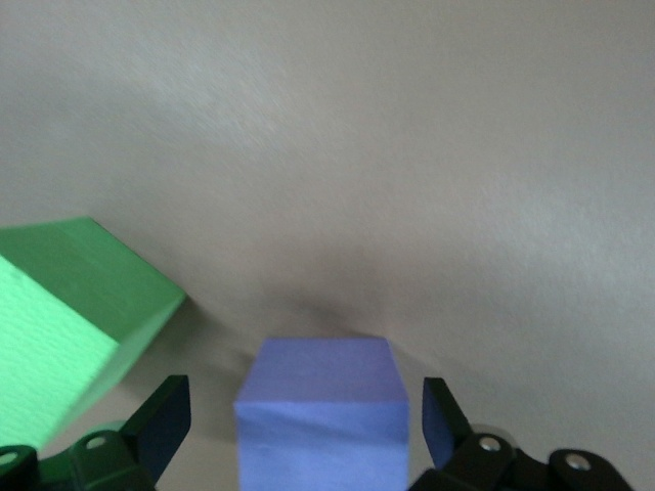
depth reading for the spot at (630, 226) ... 183 millimeters.
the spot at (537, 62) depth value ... 173 millimeters.
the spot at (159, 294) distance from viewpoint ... 174 millimeters.
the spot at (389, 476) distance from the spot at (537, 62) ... 179 millimeters.
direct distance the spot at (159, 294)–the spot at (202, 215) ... 40 millimeters.
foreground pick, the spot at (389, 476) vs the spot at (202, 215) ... The spot at (389, 476).
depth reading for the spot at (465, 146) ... 178 millimeters.
